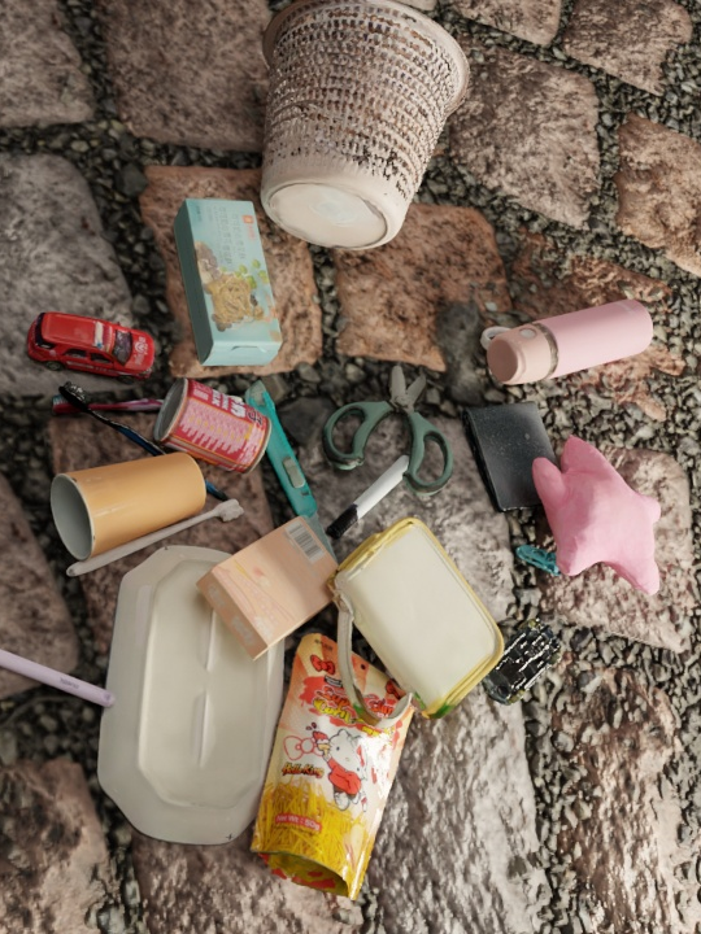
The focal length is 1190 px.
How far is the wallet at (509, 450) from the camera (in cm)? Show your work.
Edge pixels: (497, 405), (532, 509)
True size: about 11.8 cm
Apparent size = sqrt((532 - 497)^2 + (509 - 405)^2) = 110 px
Depth = focal length * true size / apparent size = 1190 * 11.8 / 110 = 127.7 cm
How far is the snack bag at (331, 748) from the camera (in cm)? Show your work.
Edge pixels: (360, 656), (296, 883)
True size: about 20.5 cm
Apparent size = sqrt((360 - 296)^2 + (883 - 656)^2) = 236 px
Depth = focal length * true size / apparent size = 1190 * 20.5 / 236 = 103.4 cm
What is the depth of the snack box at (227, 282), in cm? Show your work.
Edge pixels: (210, 199), (244, 366)
True size: about 17.3 cm
Apparent size = sqrt((244 - 210)^2 + (366 - 199)^2) = 170 px
Depth = focal length * true size / apparent size = 1190 * 17.3 / 170 = 121.1 cm
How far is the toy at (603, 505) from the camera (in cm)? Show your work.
Edge pixels: (535, 458), (654, 594)
True size: about 18.8 cm
Apparent size = sqrt((654 - 535)^2 + (594 - 458)^2) = 181 px
Depth = focal length * true size / apparent size = 1190 * 18.8 / 181 = 123.6 cm
